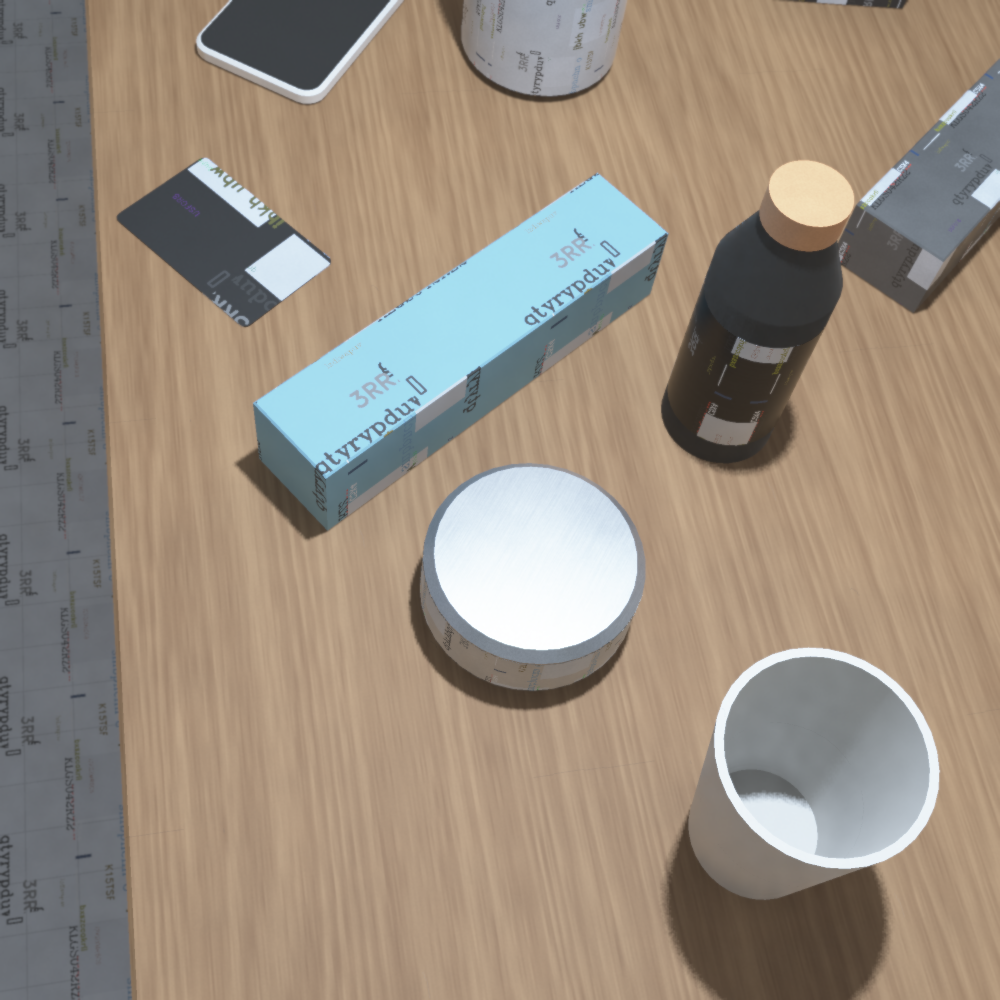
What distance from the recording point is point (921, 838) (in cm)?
51.1

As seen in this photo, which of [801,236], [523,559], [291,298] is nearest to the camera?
[801,236]

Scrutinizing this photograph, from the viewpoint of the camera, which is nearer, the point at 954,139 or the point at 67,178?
the point at 954,139

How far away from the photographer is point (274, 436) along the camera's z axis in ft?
1.740

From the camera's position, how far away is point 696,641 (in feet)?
1.778

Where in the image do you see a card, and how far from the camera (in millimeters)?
(224, 241), 616 millimeters

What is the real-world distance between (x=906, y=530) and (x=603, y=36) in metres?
0.275

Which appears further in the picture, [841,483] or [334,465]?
[841,483]

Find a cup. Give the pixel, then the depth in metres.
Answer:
[810,774], 0.501 metres

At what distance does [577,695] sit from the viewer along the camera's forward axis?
0.526m

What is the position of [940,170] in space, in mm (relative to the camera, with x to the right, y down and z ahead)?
(202, -151, 626)

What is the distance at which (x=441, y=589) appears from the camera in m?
0.504

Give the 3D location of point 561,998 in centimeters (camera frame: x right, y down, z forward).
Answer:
(2.1, 17.2, 47.1)

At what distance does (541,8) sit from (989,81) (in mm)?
220

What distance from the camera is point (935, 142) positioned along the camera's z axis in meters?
0.635

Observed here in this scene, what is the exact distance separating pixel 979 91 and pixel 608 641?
34.6cm

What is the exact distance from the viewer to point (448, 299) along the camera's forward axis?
55.8cm

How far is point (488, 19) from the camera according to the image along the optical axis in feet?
2.117

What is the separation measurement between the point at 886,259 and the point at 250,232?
0.289 meters
